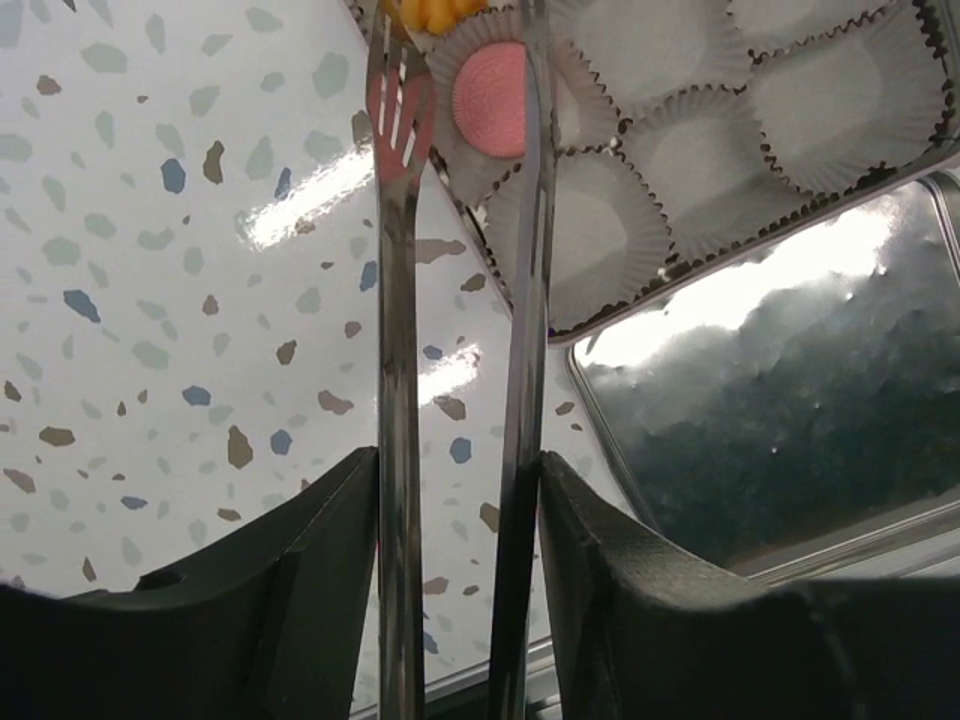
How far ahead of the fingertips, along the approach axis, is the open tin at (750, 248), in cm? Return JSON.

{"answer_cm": 10}

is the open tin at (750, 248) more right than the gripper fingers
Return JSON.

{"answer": true}

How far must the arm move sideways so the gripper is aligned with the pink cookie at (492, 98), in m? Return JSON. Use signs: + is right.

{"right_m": 0.01}

